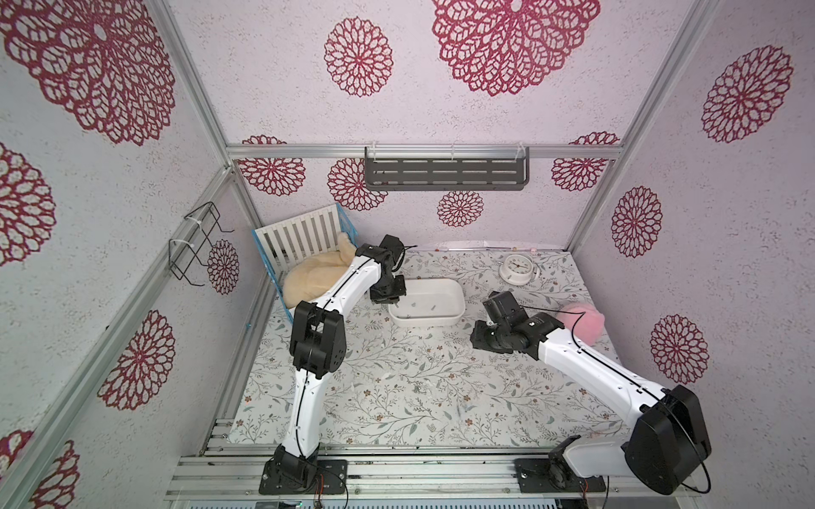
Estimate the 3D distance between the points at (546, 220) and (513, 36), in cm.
61.4
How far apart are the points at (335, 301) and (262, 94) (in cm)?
64.1
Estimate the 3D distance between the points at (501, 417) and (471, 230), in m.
0.68
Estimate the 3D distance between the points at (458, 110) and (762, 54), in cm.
60.3
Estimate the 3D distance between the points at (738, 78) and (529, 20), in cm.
44.4
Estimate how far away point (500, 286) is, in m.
1.14
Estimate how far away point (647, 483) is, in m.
0.45
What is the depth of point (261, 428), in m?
0.83
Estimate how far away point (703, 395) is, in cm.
72.6
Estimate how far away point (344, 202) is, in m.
1.12
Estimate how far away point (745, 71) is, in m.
0.63
